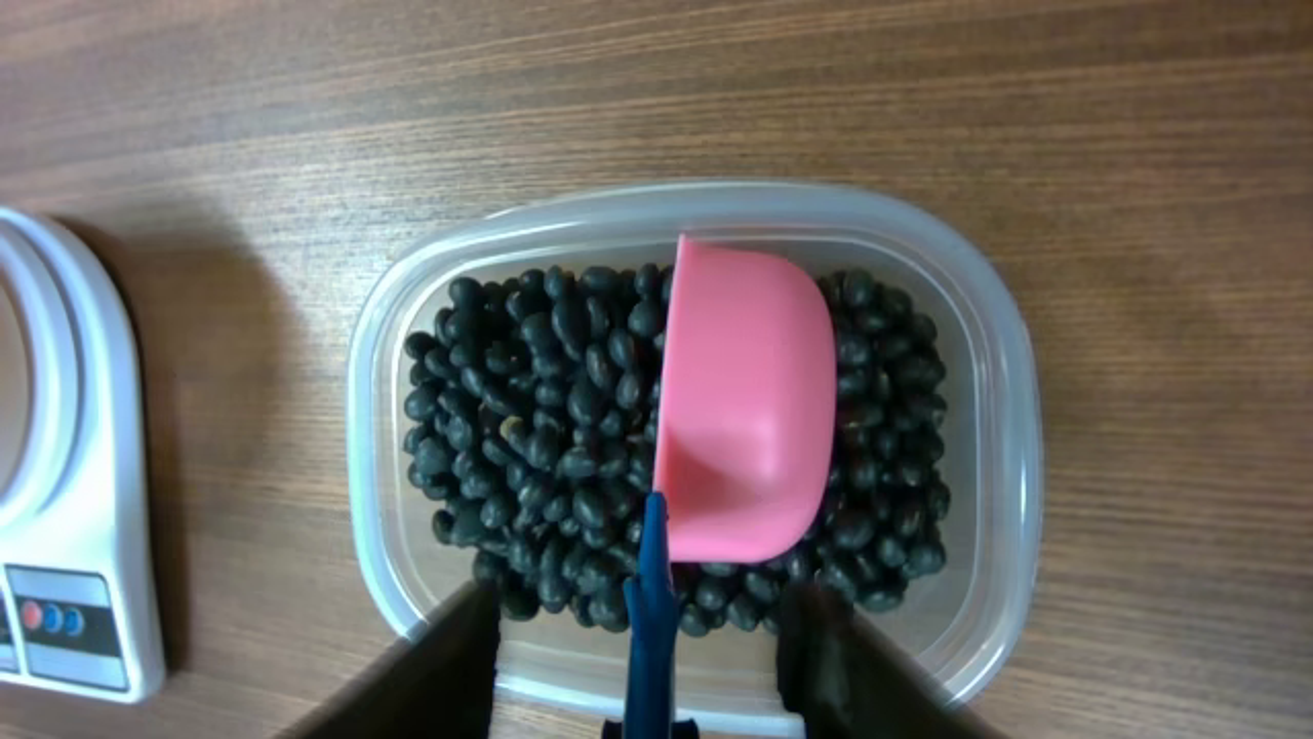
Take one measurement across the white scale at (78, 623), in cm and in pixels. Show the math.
True span ≈ 20.0 cm
Edge pixels: (82, 245), (82, 694)
Apparent span = 694 − 245 = 449 px
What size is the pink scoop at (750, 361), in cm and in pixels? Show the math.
True span ≈ 6.4 cm
Edge pixels: (735, 562), (759, 253)
Apparent span = √((759 − 735)² + (562 − 253)²) = 310 px
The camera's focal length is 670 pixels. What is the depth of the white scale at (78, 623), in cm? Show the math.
Depth = focal length × true span / apparent span = 670 × 20.0 / 449 = 29.8 cm
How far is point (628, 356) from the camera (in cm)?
16.3
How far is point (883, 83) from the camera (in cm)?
19.8
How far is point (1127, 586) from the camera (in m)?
0.184
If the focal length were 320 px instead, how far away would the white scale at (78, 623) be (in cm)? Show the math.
Depth = focal length × true span / apparent span = 320 × 20.0 / 449 = 14.3 cm
